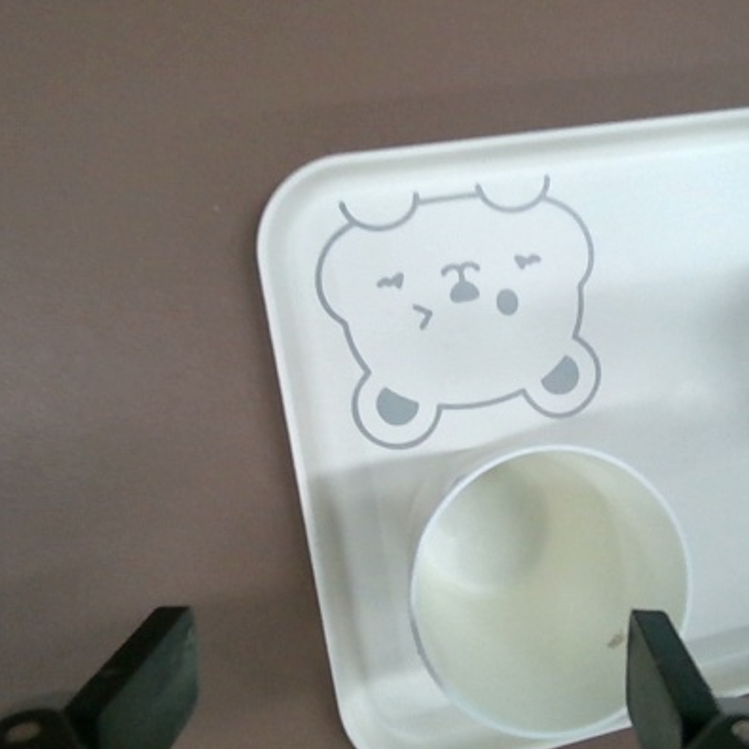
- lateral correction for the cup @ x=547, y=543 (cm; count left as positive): -4.4
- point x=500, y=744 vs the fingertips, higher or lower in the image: lower
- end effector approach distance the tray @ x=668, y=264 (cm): 12.9
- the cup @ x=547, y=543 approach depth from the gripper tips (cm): 11.0
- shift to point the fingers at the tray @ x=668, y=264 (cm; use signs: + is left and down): (-9.2, -9.3)
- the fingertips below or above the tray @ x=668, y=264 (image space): below
